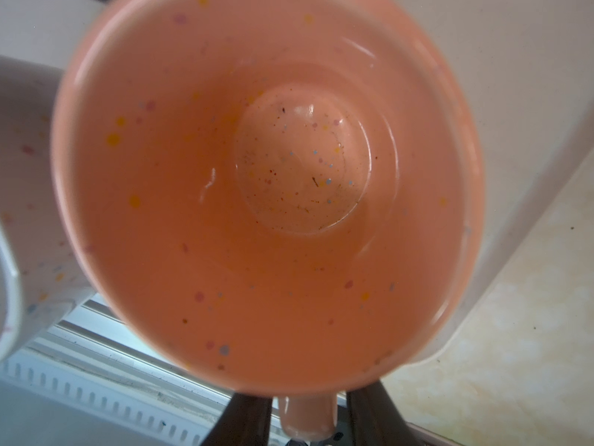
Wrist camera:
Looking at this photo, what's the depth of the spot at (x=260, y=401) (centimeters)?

7.2 cm.

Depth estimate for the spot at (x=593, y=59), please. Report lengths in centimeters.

10.6 cm.

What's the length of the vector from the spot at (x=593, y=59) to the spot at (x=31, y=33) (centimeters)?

27.9 cm.

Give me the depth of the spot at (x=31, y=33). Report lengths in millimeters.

135 mm.

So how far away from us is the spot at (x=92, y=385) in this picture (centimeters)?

23.1 cm.

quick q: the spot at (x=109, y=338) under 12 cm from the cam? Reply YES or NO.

NO.

